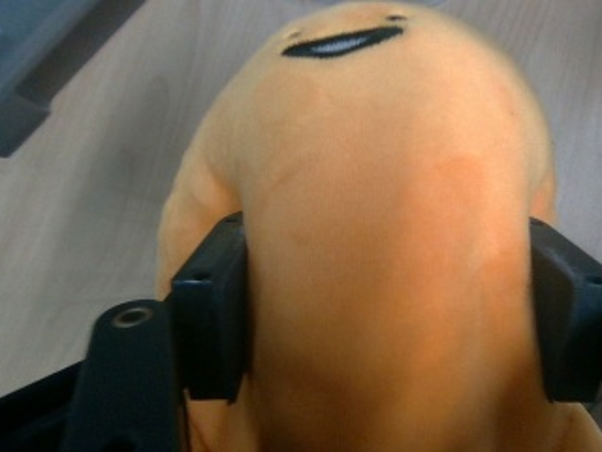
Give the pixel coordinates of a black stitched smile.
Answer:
(345, 44)

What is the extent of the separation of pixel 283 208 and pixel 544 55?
0.576ft

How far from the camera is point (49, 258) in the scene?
0.23m

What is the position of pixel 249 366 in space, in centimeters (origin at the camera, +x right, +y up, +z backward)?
(-1.1, -2.9, -8.7)

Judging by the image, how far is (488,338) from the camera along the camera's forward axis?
7.7cm

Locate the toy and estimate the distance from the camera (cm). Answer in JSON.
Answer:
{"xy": [384, 217], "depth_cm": 7.7}

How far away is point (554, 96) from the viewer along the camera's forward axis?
0.594 ft

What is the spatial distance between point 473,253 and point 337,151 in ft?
0.11

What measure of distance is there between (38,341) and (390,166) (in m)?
0.22

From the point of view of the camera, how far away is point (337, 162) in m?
0.08

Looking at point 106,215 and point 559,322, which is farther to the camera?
point 106,215

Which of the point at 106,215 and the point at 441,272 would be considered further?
the point at 106,215

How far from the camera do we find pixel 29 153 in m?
0.24

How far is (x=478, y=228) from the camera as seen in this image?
77 mm

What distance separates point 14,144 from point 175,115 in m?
0.12

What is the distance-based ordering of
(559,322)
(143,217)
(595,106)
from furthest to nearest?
(143,217), (595,106), (559,322)

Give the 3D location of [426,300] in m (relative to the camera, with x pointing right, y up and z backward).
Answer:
(0.024, -0.014, -0.075)

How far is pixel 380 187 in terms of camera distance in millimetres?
78

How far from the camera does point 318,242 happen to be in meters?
0.08
